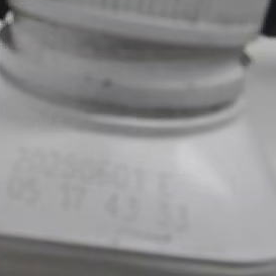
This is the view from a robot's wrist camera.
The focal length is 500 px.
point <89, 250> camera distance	5.9 cm
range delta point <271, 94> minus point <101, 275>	27.8 cm
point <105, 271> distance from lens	6.1 cm
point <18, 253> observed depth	5.8 cm
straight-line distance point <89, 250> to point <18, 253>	0.9 cm
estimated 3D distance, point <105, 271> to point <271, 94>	29.5 cm
